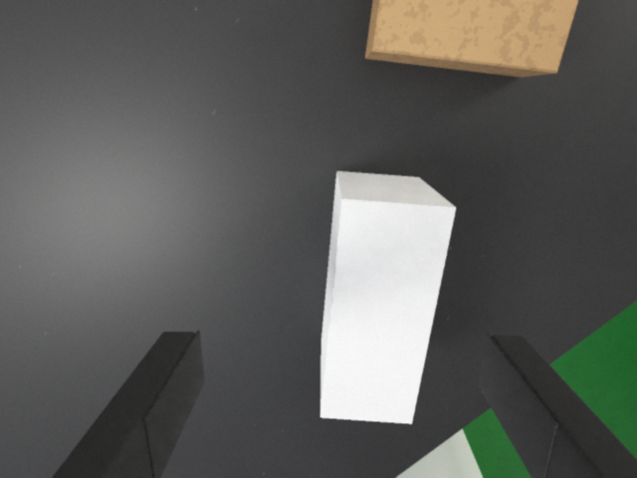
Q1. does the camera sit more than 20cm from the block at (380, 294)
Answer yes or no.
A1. No.

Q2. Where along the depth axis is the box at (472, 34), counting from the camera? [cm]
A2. Approx. 14.1cm.

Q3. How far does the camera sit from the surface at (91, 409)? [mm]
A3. Approx. 243mm.

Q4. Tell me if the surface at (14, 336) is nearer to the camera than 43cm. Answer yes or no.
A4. Yes.

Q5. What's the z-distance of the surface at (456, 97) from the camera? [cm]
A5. Approx. 17.6cm.

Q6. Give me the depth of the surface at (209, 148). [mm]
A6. Approx. 186mm.

